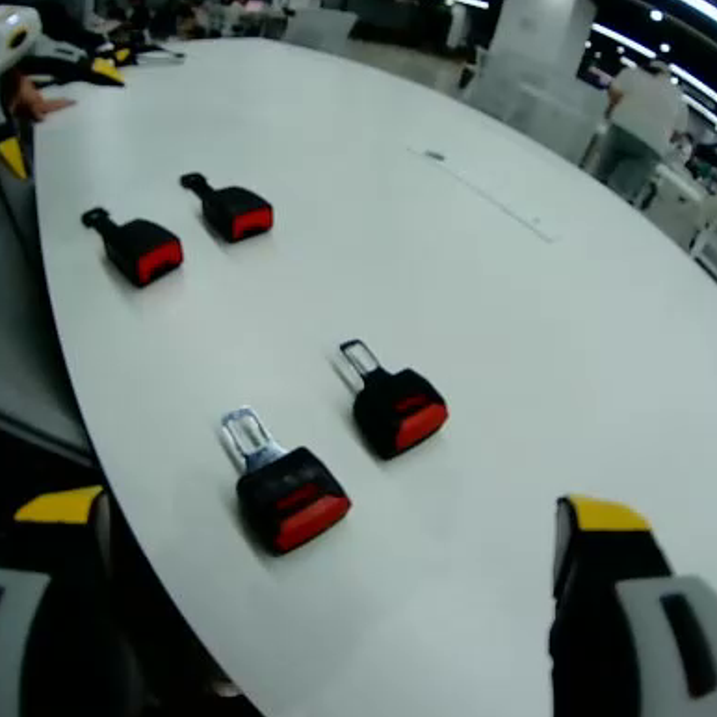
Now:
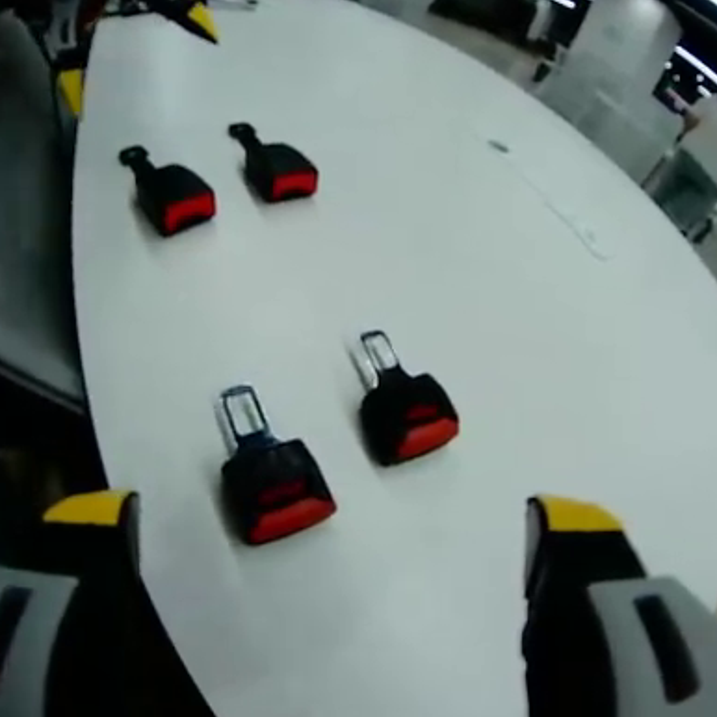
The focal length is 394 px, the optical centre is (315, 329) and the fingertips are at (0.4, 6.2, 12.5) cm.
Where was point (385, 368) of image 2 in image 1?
[368, 371]
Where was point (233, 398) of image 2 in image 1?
[234, 421]
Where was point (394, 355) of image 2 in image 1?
[374, 359]
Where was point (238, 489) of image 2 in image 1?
[254, 503]
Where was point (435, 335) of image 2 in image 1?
[408, 335]
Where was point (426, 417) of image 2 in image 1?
[415, 406]
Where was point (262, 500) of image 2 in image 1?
[280, 508]
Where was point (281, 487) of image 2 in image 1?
[295, 493]
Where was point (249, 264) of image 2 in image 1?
[223, 300]
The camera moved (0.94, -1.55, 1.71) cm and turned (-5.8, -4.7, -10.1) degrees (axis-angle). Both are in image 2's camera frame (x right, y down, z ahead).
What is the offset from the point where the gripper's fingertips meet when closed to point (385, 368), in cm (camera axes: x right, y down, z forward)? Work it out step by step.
Same point in image 1: (368, 371)
Lens distortion: small
With the camera's turn undone = (368, 371) rotated by (5.8, 4.7, 10.1) degrees = (396, 343)
Disparity in y = 343 - 368 = -25 px
Pixels from centre = 343 - 329 = 14 px
Depth = (focal length * move down - pixels from centre * move ahead) / disparity = (394 * (-1.55) - 14 * 1.71) / (-25) = (-610.7 - 23.94) / (-25) = -634.64 / (-25) = 25.4 cm
Right of the camera = (x - centre x) * depth / focal length = (385 - 315) * 25.4 / 394 = 4.5 cm
Down from the camera = (y - centre y) * depth / focal length = (368 - 329) * 25.4 / 394 = 2.5 cm
Offset = (right, down, depth) - fingertips = (4.5, 2.5, 25.4) - (0.4, 6.2, 12.5) = (4.1, -3.7, 12.9) cm
Would the fingertips close on that exact spot? no
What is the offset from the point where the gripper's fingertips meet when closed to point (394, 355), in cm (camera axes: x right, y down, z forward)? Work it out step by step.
Same point in image 1: (374, 359)
Lens distortion: small
With the camera's turn undone = (374, 359) rotated by (5.8, 4.7, 10.1) degrees = (404, 332)
Disparity in y = 332 - 355 = -23 px
Pixels from centre = 332 - 329 = 3 px
Depth = (focal length * move down - pixels from centre * move ahead) / disparity = (394 * (-1.55) - 3 * 1.71) / (-23) = (-610.7 - 5.13) / (-23) = -615.83 / (-23) = 26.8 cm
Right of the camera = (x - centre x) * depth / focal length = (394 - 315) * 26.8 / 394 = 5.4 cm
Down from the camera = (y - centre y) * depth / focal length = (355 - 329) * 26.8 / 394 = 1.8 cm
Offset = (right, down, depth) - fingertips = (5.4, 1.8, 26.8) - (0.4, 6.2, 12.5) = (5.0, -4.4, 14.3) cm
Would the fingertips close on that exact spot? no
